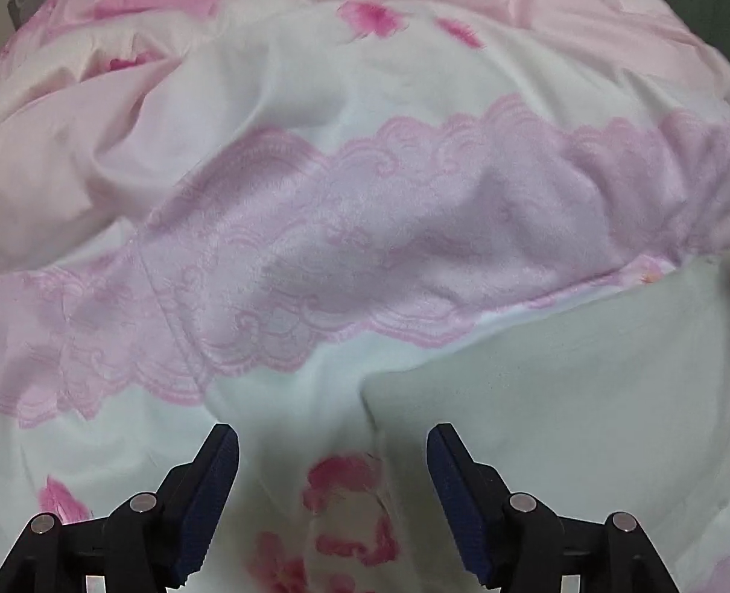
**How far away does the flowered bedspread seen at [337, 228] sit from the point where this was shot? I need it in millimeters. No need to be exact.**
166mm

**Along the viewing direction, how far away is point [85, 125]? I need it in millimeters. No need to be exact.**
171mm

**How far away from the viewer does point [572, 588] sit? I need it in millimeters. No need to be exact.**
135mm

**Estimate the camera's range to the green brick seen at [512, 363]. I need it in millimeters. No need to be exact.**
no green brick visible

